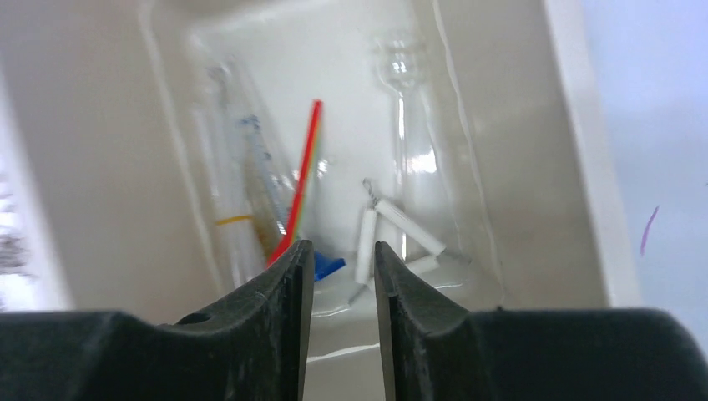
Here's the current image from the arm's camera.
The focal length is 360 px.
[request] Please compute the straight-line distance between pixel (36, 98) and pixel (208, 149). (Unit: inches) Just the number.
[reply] 4.5
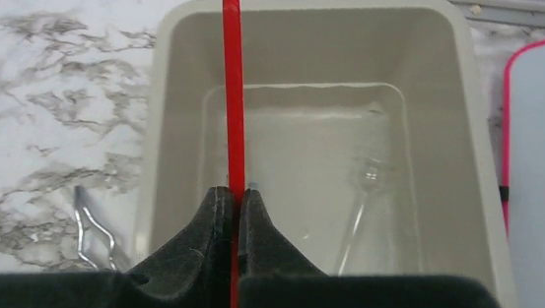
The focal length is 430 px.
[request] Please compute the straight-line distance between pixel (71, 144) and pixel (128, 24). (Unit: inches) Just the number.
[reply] 5.8
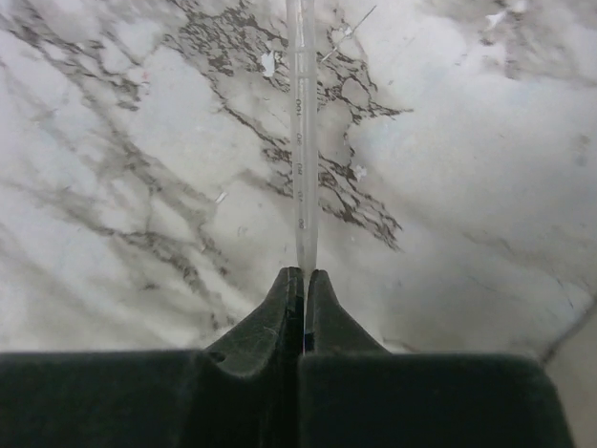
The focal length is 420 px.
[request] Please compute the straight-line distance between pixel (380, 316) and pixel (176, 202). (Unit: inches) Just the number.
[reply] 4.1
